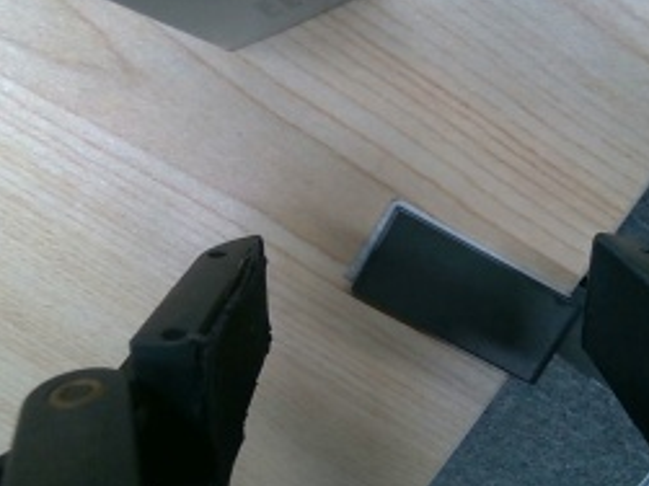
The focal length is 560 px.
- point x=329, y=308 observed depth: 12.0 cm
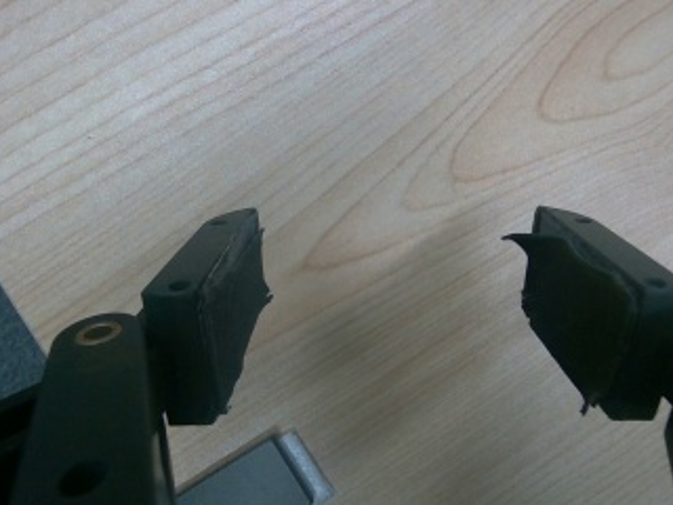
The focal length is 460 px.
- point x=409, y=240 observed depth: 12.4 cm
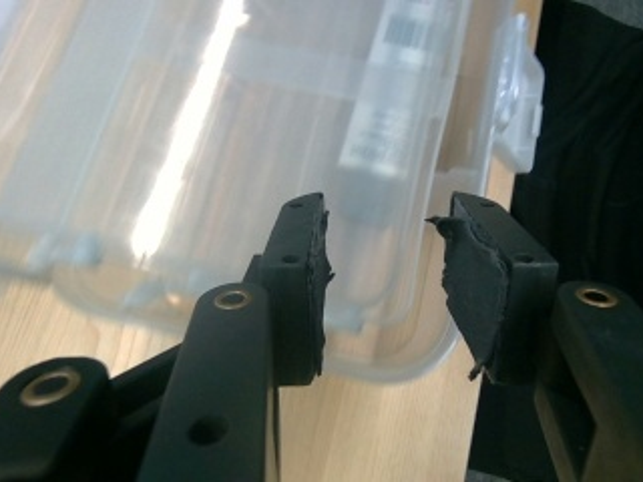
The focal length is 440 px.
- point x=195, y=262 observed depth: 24.3 cm
